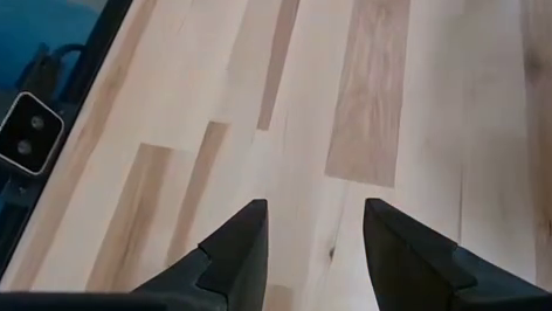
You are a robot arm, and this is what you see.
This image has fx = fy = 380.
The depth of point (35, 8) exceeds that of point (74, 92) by 0.324 m.
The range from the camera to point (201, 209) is 0.249 m.
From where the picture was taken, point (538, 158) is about 0.253 m away.
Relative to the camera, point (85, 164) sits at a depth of 0.264 m.
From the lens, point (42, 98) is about 0.248 m away.
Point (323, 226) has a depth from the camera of 0.241 m.
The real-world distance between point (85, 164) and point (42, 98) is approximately 0.051 m.
